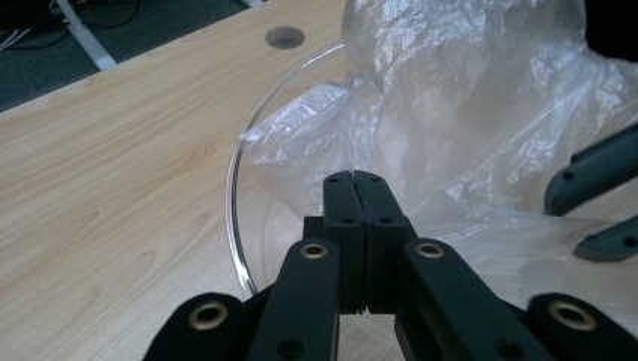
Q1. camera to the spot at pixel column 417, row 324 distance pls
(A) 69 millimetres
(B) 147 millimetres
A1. (A) 69 millimetres

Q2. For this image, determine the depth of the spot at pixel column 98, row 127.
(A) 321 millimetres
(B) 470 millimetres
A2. (A) 321 millimetres

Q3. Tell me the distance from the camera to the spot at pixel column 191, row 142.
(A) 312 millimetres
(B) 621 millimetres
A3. (A) 312 millimetres

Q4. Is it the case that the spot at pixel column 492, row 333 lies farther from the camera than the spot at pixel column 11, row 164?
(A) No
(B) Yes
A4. (A) No

